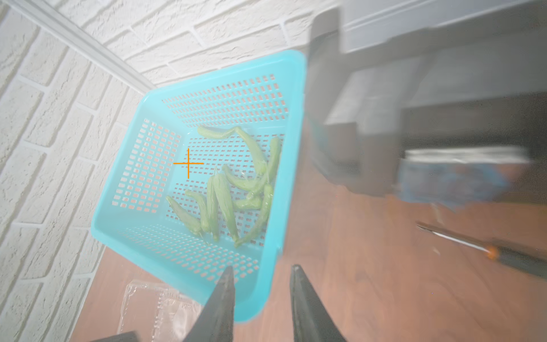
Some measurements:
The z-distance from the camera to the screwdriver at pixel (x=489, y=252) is 6.6 inches.
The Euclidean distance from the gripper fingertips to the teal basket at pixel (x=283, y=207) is 3.1 inches.
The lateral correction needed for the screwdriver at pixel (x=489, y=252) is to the right.
